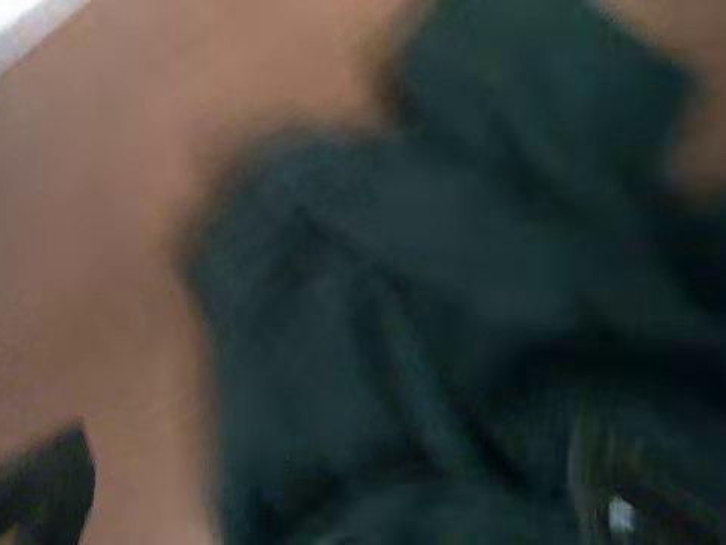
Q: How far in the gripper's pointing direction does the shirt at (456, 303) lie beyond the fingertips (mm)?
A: The shirt at (456, 303) is 130 mm ahead.
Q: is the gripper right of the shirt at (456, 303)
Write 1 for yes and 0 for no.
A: 0
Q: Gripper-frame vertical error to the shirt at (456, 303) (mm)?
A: You'd move 41 mm down.
